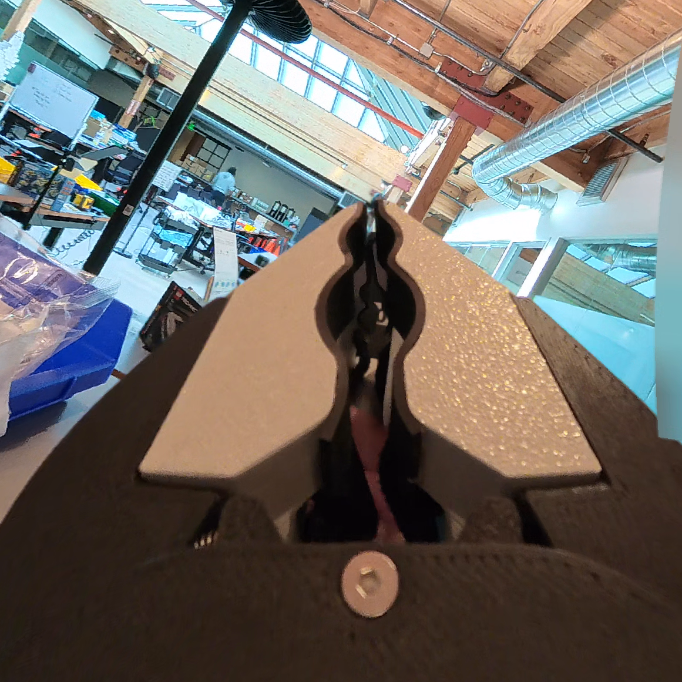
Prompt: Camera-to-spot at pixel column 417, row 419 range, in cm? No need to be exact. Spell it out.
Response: seven centimetres

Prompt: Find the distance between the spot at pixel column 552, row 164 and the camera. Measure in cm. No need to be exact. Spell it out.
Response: three hundred eighty-eight centimetres

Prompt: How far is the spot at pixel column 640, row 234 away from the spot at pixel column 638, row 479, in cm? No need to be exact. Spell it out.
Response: three hundred fifty-five centimetres

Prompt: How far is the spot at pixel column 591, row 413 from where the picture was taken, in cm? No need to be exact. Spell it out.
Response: seven centimetres

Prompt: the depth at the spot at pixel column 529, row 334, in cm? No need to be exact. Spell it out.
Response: eight centimetres

